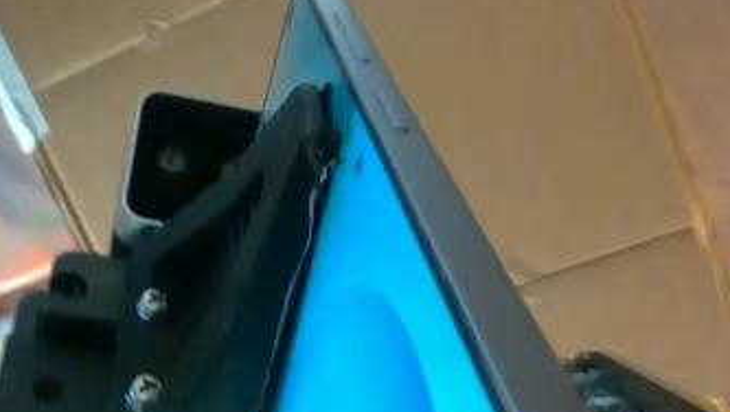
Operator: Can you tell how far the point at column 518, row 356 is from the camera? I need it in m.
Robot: 0.08 m, roughly.
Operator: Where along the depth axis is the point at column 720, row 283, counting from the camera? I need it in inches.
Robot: It's 30 in away.
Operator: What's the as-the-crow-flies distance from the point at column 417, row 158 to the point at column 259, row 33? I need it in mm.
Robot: I'd say 657 mm.
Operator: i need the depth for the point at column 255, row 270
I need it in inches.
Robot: I'd estimate 4 in.
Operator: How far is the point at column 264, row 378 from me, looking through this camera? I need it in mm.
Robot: I'd say 111 mm.
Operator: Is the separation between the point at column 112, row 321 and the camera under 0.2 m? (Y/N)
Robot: Y
